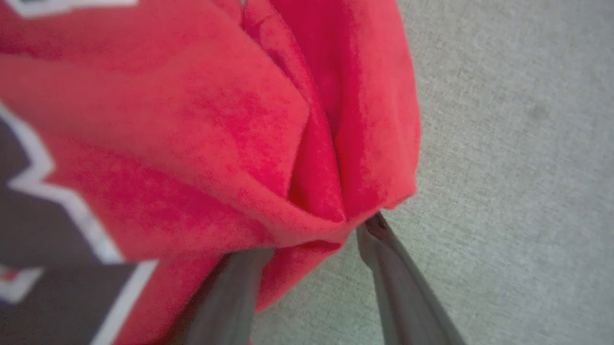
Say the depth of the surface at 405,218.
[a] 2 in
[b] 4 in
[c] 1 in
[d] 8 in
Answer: [b]
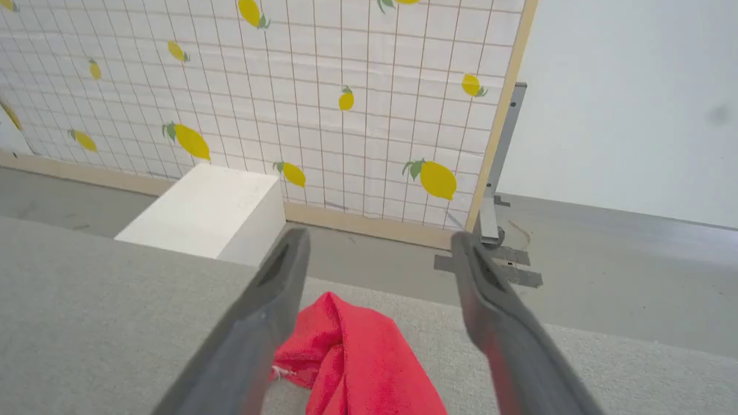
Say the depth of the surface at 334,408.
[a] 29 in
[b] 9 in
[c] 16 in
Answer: [b]
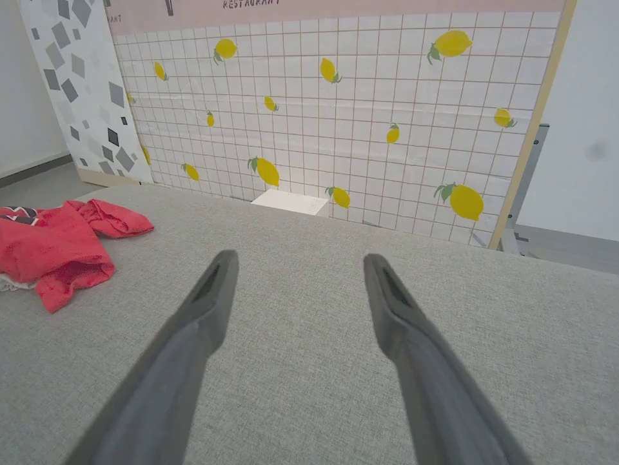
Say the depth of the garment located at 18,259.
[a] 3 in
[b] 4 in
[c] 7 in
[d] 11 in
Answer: [d]
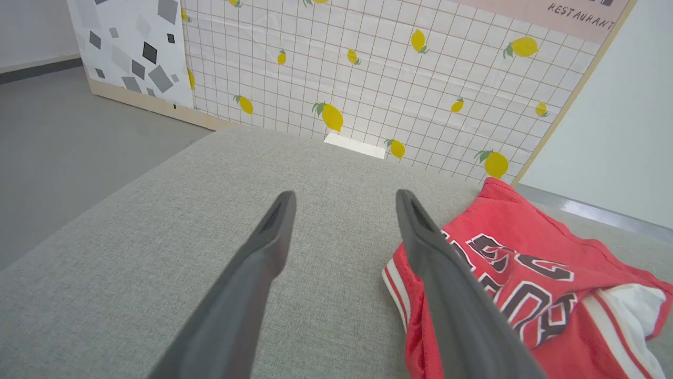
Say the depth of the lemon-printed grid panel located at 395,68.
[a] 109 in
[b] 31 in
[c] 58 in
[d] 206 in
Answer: [b]
